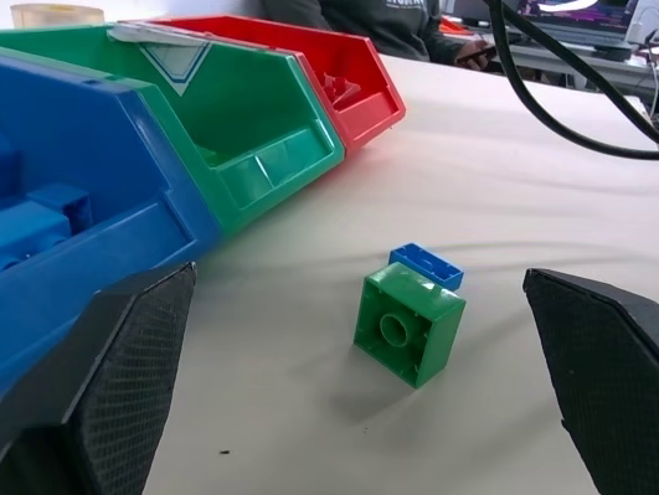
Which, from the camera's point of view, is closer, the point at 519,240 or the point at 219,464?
the point at 219,464

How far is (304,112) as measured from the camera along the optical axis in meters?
0.261

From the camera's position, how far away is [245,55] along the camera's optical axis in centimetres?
26.4

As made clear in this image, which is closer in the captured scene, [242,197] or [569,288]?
[569,288]

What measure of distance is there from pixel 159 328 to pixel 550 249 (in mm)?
233

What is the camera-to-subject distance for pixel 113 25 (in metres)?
0.295

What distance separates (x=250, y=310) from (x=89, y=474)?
0.435 feet

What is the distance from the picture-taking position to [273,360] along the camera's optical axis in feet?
0.559

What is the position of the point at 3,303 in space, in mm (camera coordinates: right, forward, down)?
(-83, 123, 14)

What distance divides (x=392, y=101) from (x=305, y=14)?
74.6 centimetres

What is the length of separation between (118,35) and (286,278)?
0.191 metres

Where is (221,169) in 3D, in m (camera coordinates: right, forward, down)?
(-0.041, 0.187, -0.030)

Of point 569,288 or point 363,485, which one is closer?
point 569,288

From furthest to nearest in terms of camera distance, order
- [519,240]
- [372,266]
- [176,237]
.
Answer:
[519,240]
[372,266]
[176,237]

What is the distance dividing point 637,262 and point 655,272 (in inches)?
0.40

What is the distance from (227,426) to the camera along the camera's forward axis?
0.144m

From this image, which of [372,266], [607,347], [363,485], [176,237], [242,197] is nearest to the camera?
[607,347]

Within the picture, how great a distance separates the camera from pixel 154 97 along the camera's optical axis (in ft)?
0.546

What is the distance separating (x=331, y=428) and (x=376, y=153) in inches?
10.17

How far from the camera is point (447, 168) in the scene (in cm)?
35.7

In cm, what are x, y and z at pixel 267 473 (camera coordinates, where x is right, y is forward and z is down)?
(-1.7, 13.2, 6.2)

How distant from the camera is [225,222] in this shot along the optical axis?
0.583ft

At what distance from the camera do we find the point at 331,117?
0.272 meters
